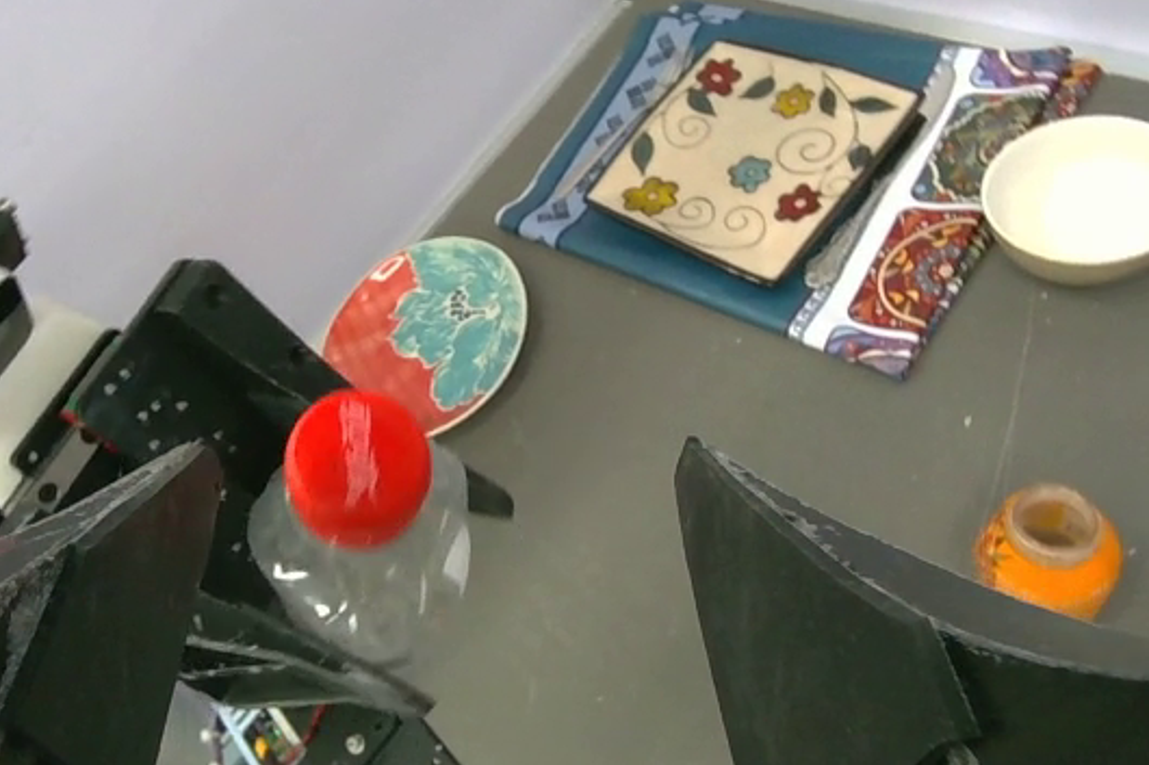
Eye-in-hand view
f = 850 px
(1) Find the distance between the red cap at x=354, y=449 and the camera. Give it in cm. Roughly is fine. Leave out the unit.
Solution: 17
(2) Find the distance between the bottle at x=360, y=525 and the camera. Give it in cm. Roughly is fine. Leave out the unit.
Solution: 17
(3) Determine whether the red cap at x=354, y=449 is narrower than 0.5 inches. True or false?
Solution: False
